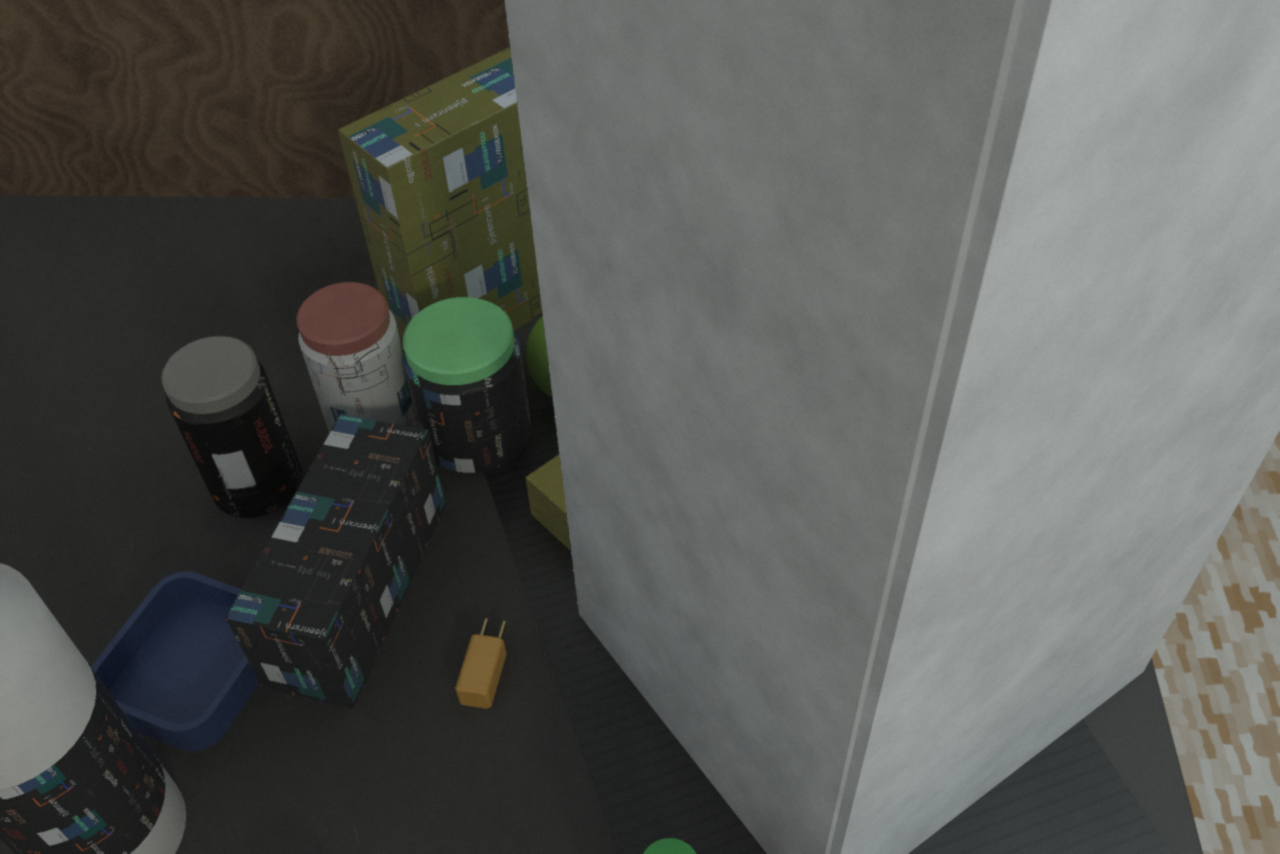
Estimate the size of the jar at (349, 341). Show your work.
Physical span ≈ 9.9 cm
Edge pixels: (338, 284), (365, 418)
Span in the image = √((365 − 338)² + (418 − 284)²) = 137 px
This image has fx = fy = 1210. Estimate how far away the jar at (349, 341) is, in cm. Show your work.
Distance = focal length × physical span / span in the image = 1210 × 9.9 / 137 = 87.4 cm
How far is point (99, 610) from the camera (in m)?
0.862
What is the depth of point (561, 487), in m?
0.864
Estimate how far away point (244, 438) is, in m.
0.846
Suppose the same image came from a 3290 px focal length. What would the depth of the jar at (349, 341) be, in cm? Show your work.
Distance = focal length × physical span / span in the image = 3290 × 9.9 / 137 = 237.7 cm
